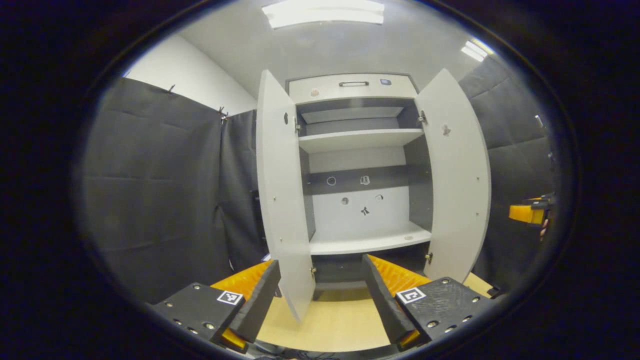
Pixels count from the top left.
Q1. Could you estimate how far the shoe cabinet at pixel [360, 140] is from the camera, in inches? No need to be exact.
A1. It's 11 in away.

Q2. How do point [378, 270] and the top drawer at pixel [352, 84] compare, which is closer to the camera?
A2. Point [378, 270] is the nearer one.

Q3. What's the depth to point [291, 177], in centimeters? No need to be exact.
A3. It's about 21 cm away.

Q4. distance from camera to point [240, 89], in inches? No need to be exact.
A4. Roughly 32 in from the viewpoint.

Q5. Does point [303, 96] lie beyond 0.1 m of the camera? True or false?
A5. true

